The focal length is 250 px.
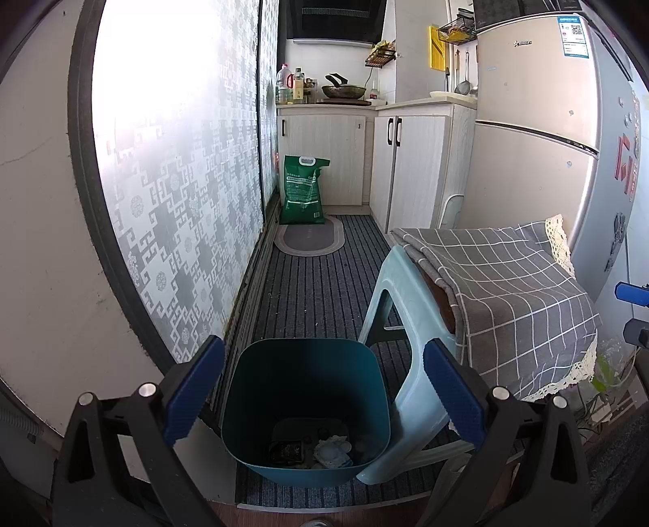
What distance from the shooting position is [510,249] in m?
0.329

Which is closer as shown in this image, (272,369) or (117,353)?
(117,353)

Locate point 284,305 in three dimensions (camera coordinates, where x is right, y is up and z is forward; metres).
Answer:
(-0.136, -0.132, 0.890)

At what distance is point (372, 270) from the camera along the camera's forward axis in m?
1.083

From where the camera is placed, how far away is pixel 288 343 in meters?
0.403

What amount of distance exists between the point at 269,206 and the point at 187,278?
1104 mm

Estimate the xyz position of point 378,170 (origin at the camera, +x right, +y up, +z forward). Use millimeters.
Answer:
(319, 556, 1315)

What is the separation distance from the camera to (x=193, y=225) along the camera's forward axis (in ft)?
1.378

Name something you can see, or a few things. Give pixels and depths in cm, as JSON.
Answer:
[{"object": "packet", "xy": [286, 451], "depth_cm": 43.8}]

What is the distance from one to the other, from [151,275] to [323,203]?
1384mm

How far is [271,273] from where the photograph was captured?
106.0 cm

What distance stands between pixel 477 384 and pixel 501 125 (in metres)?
0.630

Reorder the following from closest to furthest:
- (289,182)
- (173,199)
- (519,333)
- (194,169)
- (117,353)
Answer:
(117,353) → (519,333) → (173,199) → (194,169) → (289,182)

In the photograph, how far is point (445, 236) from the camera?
0.340m

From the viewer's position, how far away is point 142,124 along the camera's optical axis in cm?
22.2

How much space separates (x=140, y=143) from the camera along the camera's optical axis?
22.8 cm

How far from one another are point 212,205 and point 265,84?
1089mm

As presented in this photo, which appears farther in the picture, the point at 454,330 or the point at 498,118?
the point at 498,118
